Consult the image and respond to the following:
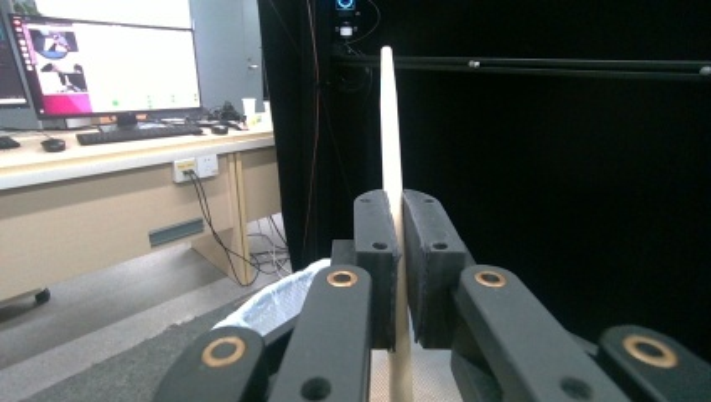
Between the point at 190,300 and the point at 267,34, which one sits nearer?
the point at 267,34

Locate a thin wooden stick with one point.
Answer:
[388,126]

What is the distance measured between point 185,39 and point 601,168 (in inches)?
65.10

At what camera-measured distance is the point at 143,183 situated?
1.311m

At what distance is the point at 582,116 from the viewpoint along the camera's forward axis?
35.51 inches

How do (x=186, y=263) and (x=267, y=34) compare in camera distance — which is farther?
(x=186, y=263)

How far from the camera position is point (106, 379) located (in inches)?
47.96

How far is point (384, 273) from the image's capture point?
0.080 m

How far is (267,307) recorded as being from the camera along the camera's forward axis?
0.272 m

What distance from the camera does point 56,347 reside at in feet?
4.414

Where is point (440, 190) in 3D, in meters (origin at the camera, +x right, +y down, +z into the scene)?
(0.291, -0.039, 1.258)

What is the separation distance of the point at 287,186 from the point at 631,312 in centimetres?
115.9

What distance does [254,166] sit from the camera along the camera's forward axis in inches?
64.05

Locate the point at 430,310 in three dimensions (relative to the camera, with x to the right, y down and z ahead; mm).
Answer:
(17, 25, 82)

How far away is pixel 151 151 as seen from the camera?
1309 millimetres

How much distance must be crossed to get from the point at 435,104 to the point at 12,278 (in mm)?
1432

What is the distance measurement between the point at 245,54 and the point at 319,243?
372.8cm

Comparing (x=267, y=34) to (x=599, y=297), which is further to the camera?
(x=267, y=34)
